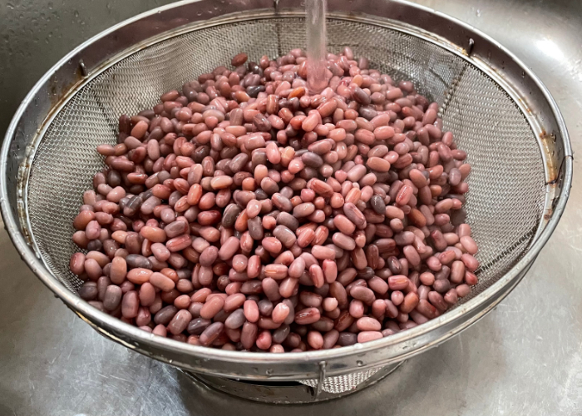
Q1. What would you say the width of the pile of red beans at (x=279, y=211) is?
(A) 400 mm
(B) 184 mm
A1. B

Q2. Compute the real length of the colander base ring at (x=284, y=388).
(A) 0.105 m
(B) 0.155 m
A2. A

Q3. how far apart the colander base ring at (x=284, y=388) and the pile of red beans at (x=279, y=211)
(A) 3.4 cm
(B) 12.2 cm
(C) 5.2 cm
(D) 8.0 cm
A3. D

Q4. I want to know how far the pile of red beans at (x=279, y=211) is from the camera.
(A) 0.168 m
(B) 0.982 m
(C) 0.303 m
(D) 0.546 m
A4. C

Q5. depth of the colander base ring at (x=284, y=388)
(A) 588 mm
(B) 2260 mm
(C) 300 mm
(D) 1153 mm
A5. C

